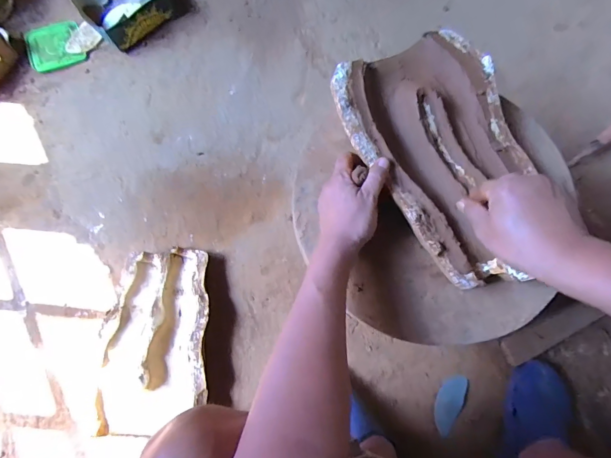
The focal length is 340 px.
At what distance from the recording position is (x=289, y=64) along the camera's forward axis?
0.874 metres

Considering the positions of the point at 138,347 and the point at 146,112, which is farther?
the point at 146,112

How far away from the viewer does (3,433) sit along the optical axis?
668mm

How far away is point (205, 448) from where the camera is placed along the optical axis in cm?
28.2

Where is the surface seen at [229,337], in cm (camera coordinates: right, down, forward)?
(-15.4, 22.1, 70.2)

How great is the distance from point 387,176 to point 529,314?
26.4 centimetres

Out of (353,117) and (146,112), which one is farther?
(146,112)

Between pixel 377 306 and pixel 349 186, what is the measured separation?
0.560 feet

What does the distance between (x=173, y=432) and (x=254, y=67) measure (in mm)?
811

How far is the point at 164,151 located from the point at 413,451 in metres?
0.818

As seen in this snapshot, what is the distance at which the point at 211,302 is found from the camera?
2.265 feet

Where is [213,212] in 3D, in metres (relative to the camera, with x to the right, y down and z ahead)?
(-0.207, -0.038, 0.779)

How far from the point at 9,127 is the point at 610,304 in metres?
1.116

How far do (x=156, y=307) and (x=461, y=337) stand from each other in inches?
21.68

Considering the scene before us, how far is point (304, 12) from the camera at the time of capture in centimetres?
90.8

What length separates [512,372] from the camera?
2.228 feet

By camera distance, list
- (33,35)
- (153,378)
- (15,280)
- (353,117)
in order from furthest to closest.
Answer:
(33,35), (15,280), (153,378), (353,117)

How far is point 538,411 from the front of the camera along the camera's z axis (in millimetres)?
644

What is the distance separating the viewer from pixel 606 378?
0.675 meters

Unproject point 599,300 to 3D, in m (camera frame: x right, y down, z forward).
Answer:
(0.249, 0.060, 0.292)

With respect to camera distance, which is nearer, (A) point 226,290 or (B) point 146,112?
(A) point 226,290

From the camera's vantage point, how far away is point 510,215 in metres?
0.335

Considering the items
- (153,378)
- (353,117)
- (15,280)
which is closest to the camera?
(353,117)
